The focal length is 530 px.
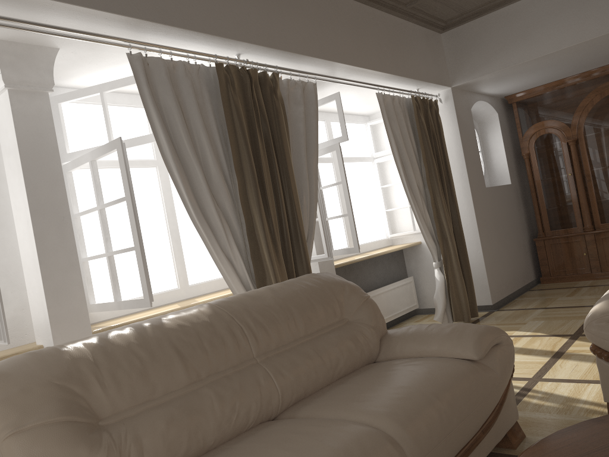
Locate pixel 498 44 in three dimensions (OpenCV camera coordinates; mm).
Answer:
(1840, -1744, 5013)

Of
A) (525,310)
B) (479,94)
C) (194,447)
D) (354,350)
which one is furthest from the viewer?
(479,94)

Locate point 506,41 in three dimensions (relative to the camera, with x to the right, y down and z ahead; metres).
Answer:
(1.90, -1.76, 4.96)

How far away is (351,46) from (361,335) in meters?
2.48

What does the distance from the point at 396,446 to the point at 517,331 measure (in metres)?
3.09

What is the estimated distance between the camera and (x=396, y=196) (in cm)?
589

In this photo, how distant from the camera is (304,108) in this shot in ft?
12.3

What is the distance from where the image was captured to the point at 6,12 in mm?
2309

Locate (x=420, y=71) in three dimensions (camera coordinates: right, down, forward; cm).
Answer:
(108, -146, 488)

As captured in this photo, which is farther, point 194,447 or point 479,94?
point 479,94

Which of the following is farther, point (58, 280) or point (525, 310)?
point (525, 310)

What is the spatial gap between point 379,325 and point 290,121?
1.70 m

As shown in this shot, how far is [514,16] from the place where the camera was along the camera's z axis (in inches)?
193

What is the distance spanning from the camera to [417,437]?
1714 mm

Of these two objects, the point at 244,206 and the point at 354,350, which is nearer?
the point at 354,350

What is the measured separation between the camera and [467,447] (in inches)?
78.5

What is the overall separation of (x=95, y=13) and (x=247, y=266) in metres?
1.57

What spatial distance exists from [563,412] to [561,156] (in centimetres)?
423

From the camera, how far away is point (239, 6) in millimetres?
3165

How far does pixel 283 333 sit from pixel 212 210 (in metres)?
1.05

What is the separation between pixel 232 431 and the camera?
5.96 feet

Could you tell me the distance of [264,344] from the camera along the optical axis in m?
2.10

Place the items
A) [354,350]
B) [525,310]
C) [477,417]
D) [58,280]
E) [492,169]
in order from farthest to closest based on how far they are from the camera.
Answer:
[492,169] > [525,310] > [58,280] > [354,350] > [477,417]
